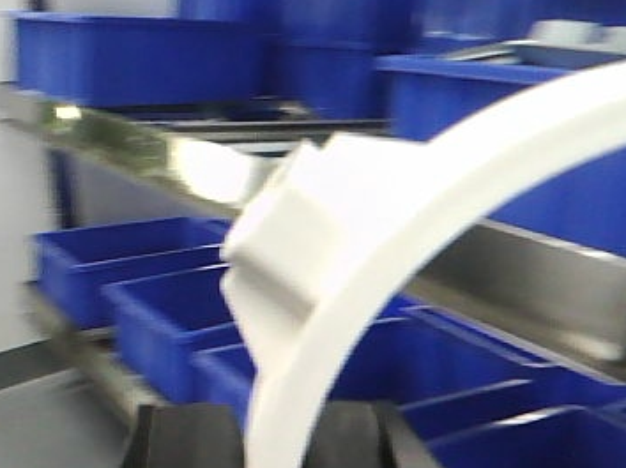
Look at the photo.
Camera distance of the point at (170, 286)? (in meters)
Estimated at 1.959 meters.

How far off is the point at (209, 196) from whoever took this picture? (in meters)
About 1.271 meters from the camera.

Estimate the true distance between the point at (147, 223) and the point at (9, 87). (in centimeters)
Looks like 51.5 centimeters.

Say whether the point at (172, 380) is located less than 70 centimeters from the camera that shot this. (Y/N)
N

